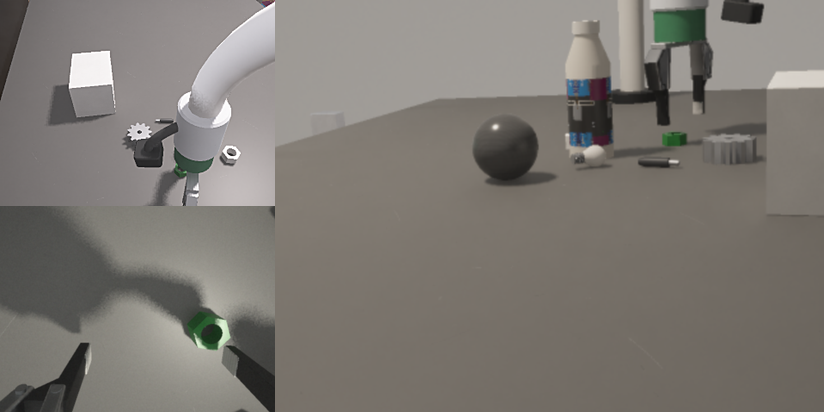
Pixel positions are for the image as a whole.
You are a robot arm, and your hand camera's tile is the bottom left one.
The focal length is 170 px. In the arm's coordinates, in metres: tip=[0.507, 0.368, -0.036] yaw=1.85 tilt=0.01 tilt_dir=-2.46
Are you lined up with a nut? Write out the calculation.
Nut: pixel (212, 338)
Spot straight below the gripper: (151, 337)
Error right in the image ~ 0.048 m
Error up in the image ~ 0.004 m
Image right, in the arm's axes = (cos(yaw), sin(yaw)) = (cos(1.85), sin(1.85)) = (-0.276, 0.961)
Image up, in the arm's axes = (-sin(yaw), cos(yaw)) = (-0.961, -0.276)
Move = error right * image right + error up * image up = 0.048 * (-0.276, 0.961) + 0.004 * (-0.961, -0.276) = (-0.017, 0.045) m
New position = tip + move = (0.507, 0.368) + (-0.017, 0.045) = (0.490, 0.413) m
Length of the move = sqrt((-0.017)**2 + 0.045**2) = 0.048 m
Lined up (within 0.02 m)? 0.048 >= 0.02, so no
